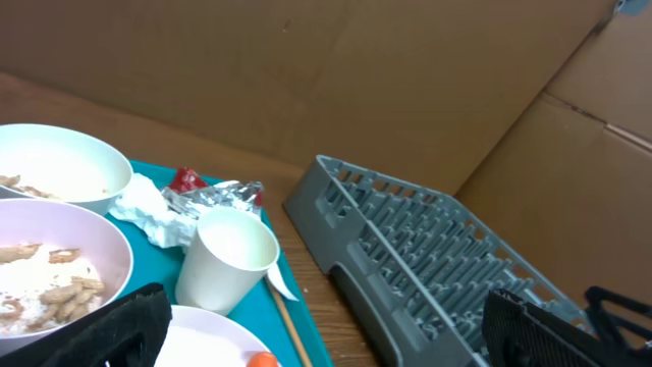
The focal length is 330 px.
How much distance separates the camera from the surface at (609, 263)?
79.9 centimetres.
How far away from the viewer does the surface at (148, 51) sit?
49.6 centimetres.
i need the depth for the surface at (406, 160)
88.8 centimetres.
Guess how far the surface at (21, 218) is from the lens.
25.0 centimetres.
